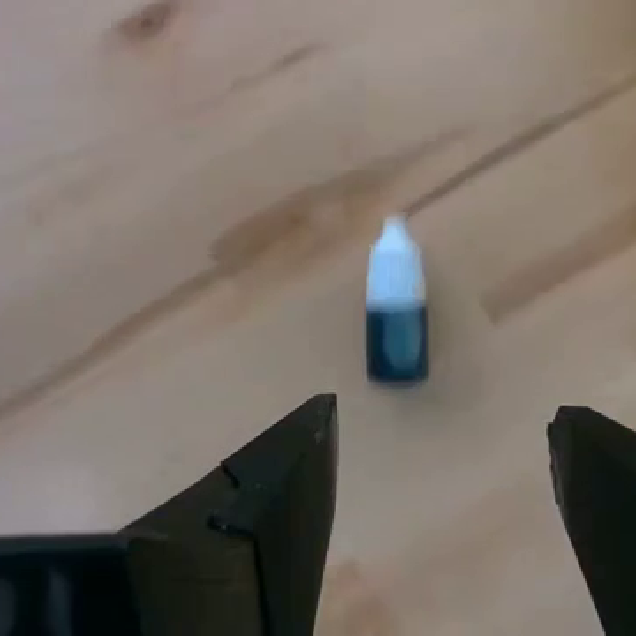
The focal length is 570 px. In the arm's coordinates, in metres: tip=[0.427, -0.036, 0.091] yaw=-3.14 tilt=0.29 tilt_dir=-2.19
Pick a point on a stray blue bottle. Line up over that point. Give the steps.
Stray blue bottle: pixel (394, 325)
Where the gripper would land: (400, 366)
Gap right in the image ~ -0.001 m
Gap up in the image ~ 0.012 m
Image right, in the arm's axes = (cos(yaw), sin(yaw)) = (cos(-3.14), sin(-3.14)) = (-1.000, -0.002)
Image up, in the arm's axes = (-sin(yaw), cos(yaw)) = (0.002, -1.000)
Move = gap right * image right + gap up * image up = -0.001 * (-1.000, -0.002) + 0.012 * (0.002, -1.000) = (0.001, -0.012) m
Goal = tip + move = (0.427, -0.036) + (0.001, -0.012) = (0.428, -0.048) m
Length of the move = sqrt(0.001**2 + (-0.012)**2) = 0.012 m
Lined up already (within 0.02 m)? 0.012 < 0.02, so yes
